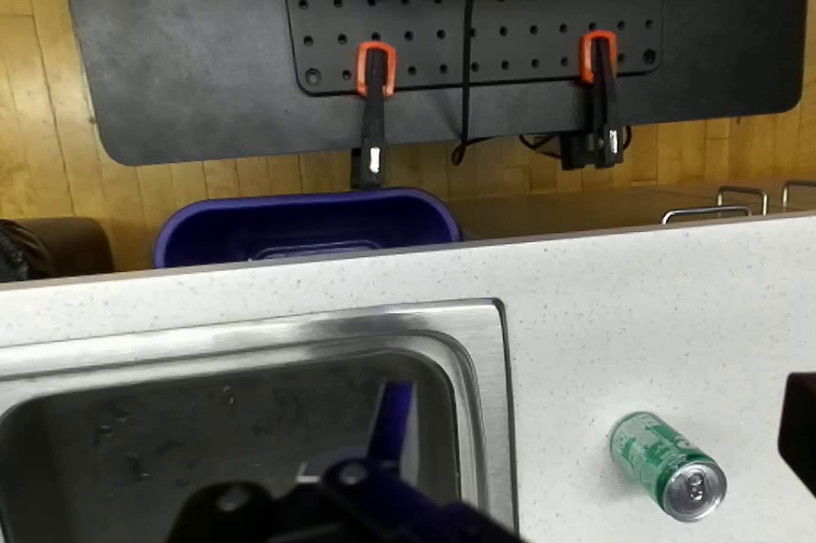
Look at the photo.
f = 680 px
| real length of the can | 10.8 centimetres |
